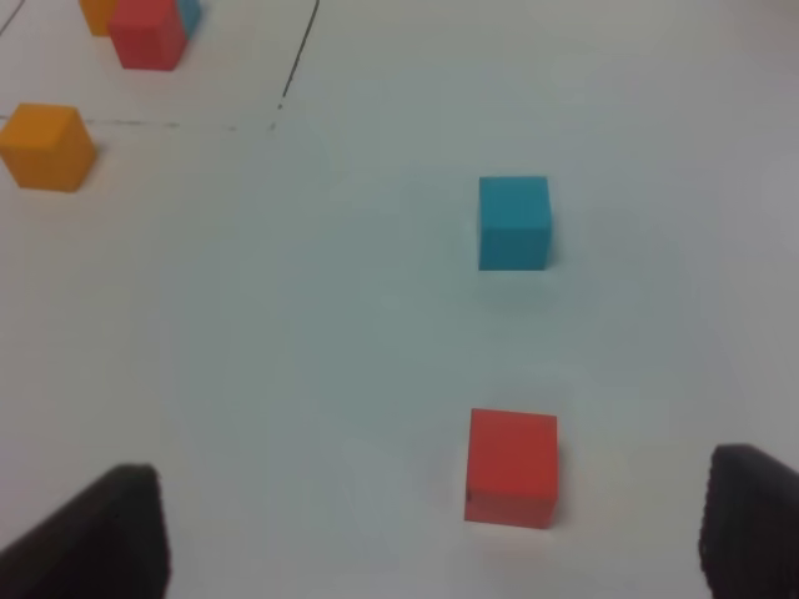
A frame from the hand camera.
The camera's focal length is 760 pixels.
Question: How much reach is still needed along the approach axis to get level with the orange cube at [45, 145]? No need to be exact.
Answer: around 15 inches

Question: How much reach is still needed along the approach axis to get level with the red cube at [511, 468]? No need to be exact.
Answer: around 7 inches

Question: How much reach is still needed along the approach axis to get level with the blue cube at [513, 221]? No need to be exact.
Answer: around 12 inches

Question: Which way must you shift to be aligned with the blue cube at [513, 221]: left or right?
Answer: right

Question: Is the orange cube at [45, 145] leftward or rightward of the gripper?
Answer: left

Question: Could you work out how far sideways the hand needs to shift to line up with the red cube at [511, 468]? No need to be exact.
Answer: 2 inches right

